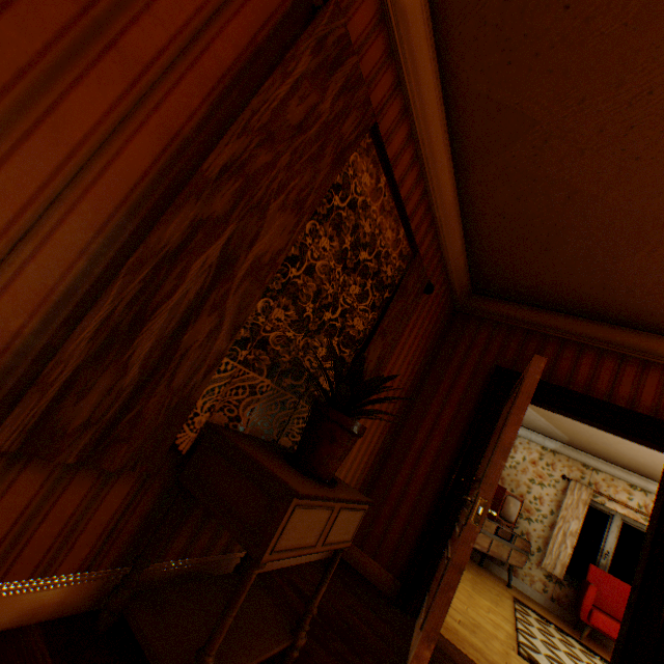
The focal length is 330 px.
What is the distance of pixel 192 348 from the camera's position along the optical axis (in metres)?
1.22

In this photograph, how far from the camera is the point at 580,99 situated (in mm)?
1760

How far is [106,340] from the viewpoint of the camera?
3.36 feet

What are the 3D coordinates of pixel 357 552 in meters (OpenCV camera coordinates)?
(0.25, 2.20, 3.32)

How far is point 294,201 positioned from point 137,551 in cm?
166

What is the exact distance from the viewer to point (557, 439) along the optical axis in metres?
7.55

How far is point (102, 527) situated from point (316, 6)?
7.40ft

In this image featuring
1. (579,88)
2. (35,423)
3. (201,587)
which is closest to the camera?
(35,423)

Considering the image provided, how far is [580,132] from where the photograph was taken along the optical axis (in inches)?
74.7

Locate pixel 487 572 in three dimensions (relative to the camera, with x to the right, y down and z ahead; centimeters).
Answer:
(317, 490, 678)

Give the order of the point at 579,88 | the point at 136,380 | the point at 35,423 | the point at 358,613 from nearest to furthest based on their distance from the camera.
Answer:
the point at 35,423, the point at 136,380, the point at 579,88, the point at 358,613

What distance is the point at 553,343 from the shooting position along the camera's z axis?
3.43 m

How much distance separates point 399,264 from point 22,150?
7.15ft

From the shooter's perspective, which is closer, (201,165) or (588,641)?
(201,165)

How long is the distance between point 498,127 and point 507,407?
6.63 feet

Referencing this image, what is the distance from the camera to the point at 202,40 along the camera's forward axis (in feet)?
3.52

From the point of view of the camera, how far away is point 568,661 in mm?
3947

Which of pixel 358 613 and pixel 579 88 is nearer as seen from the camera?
pixel 579 88

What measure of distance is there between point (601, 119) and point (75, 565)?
3212 mm

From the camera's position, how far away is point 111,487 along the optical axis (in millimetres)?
1277

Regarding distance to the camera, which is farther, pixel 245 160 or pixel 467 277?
pixel 467 277

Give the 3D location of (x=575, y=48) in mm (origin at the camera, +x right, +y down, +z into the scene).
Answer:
(1168, -1362, 1594)

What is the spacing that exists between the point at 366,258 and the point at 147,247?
1.66m
